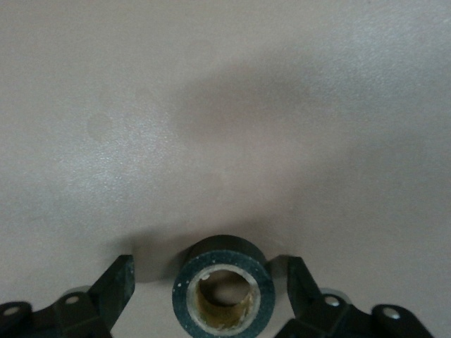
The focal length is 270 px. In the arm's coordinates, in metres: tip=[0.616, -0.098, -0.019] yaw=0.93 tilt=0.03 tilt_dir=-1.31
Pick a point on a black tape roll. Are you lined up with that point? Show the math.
Black tape roll: pixel (225, 253)
Where the gripper would land: (210, 275)
Offset right in the picture: about 0.010 m
Offset up in the picture: about 0.026 m
Picture right, in the arm's axes = (cos(yaw), sin(yaw)) = (cos(0.93), sin(0.93)) = (0.598, 0.802)
Picture up, in the arm's axes = (-sin(yaw), cos(yaw)) = (-0.802, 0.598)
Move = offset right * picture right + offset up * picture up = 0.010 * (0.598, 0.802) + 0.026 * (-0.802, 0.598) = (-0.015, 0.024) m
New position = tip + move = (0.616, -0.098) + (-0.015, 0.024) = (0.601, -0.074) m
Length of the move = sqrt((-0.015)^2 + 0.024^2) = 0.028 m
Lined up (within 0.02 m)? 0.028 >= 0.02, so no
